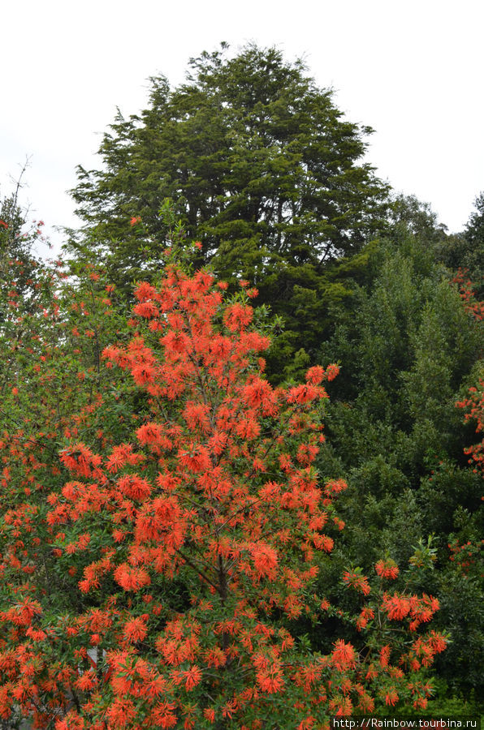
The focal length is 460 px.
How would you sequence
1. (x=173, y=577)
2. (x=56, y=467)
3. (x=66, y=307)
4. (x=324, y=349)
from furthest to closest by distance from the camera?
1. (x=324, y=349)
2. (x=66, y=307)
3. (x=56, y=467)
4. (x=173, y=577)

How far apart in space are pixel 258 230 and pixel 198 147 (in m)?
3.82

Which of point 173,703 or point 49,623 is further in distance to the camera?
point 49,623

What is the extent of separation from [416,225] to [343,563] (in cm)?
1994

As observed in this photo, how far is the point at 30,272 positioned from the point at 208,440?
17.0 meters

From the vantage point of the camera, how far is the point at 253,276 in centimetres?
1307

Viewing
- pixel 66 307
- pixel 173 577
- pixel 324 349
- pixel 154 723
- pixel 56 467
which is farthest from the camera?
pixel 324 349

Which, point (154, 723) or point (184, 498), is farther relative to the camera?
point (184, 498)

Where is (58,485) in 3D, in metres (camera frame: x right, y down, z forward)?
(-2.30, 1.52, 5.81)

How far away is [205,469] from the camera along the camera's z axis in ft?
13.6

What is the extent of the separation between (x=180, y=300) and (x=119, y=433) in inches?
85.6

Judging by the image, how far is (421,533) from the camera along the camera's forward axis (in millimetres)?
8125

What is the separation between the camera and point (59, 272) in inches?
343

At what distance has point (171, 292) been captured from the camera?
4969mm

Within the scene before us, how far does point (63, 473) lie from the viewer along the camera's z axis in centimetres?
592

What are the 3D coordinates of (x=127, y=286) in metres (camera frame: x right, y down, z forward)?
(-3.52, -2.42, 14.27)

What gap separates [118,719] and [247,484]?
2.20 meters

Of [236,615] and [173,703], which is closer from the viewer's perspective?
[173,703]

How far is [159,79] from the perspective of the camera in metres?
17.8

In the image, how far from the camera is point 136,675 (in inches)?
132

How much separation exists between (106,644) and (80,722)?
0.67m

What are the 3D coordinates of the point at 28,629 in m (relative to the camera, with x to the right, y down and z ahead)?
(-2.09, 2.58, 4.51)

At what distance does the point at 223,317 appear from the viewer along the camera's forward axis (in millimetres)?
5480
